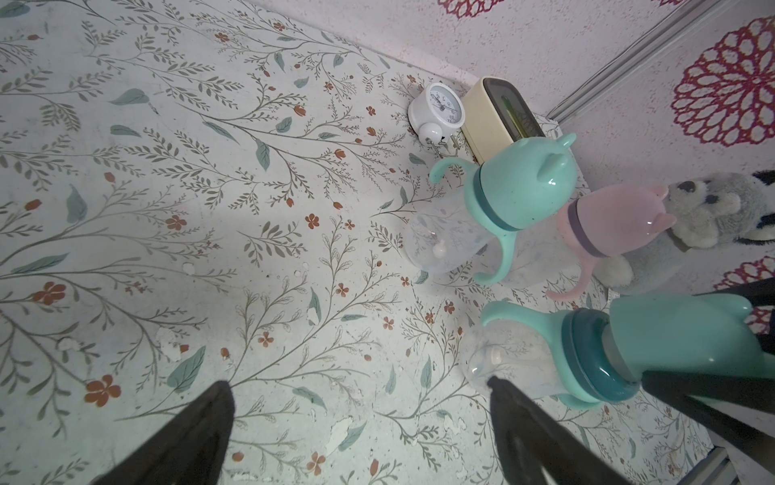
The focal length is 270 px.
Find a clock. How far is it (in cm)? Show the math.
Position in the image: (437, 112)
Edge pixels: (417, 97), (454, 133)
Size in the image = sqrt((454 - 417)^2 + (133 - 97)^2) = 52 px
Physical size ≈ 7.5 cm
Depth = focal length * physical size / size in the image = 270 * 7.5 / 52 = 38.9 cm
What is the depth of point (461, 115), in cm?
42.5
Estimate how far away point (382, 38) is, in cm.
49.4
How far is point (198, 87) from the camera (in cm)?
29.5
